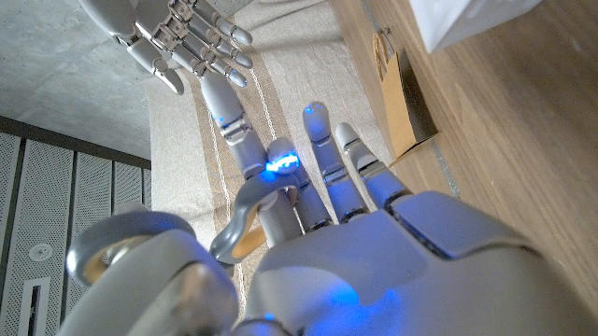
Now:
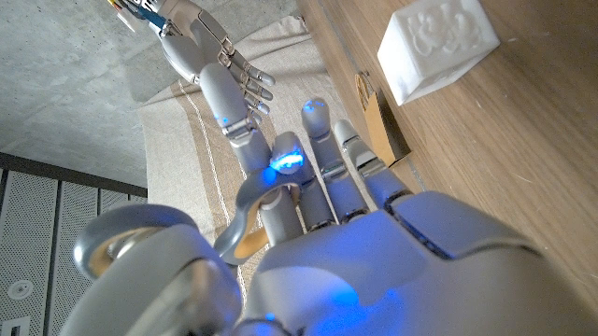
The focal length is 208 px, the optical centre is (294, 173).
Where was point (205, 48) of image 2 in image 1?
out of view
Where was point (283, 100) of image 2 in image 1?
[292, 72]
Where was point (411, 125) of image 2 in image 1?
[442, 96]
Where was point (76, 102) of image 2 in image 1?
[82, 71]
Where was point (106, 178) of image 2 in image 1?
[119, 151]
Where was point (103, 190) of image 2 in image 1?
[117, 163]
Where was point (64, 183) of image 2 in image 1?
[80, 154]
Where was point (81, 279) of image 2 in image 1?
hidden
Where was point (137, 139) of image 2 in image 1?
[146, 113]
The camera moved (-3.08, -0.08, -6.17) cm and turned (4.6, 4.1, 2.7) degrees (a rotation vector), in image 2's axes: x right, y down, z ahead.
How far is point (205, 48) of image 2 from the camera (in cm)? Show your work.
Same point in image 1: out of view, so can't triangulate
Estimated depth: about 31.8 cm
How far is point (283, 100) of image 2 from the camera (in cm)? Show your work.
Same point in image 1: (292, 72)
Lens distortion: small, but non-square pixels can throw off triangulation
Estimated depth: about 78.3 cm
